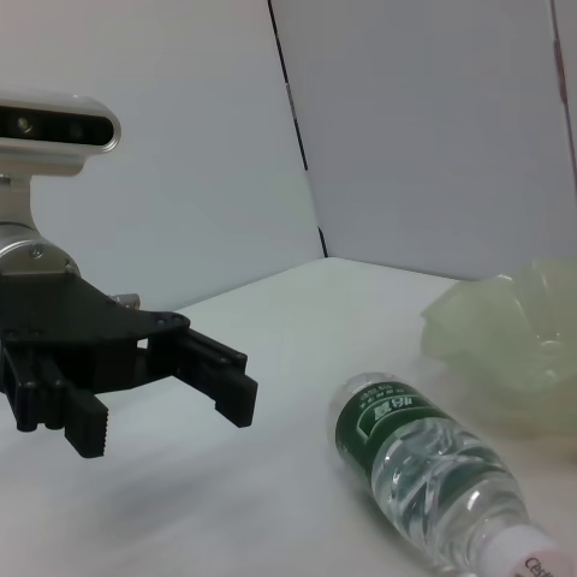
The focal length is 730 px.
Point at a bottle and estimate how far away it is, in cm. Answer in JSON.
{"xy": [421, 475], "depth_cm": 33.7}
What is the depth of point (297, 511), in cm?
42.8
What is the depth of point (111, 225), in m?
0.875
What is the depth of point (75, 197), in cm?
85.6
